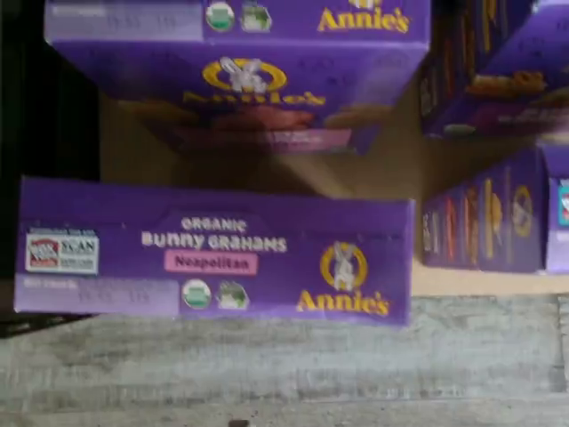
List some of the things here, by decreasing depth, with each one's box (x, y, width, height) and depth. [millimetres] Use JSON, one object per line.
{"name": "purple snack box", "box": [420, 0, 149, 137], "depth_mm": 249}
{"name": "purple snack box", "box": [44, 0, 386, 153], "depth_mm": 218}
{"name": "purple snack box", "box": [422, 145, 147, 129], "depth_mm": 210}
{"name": "purple snack box", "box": [15, 178, 399, 148], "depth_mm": 183}

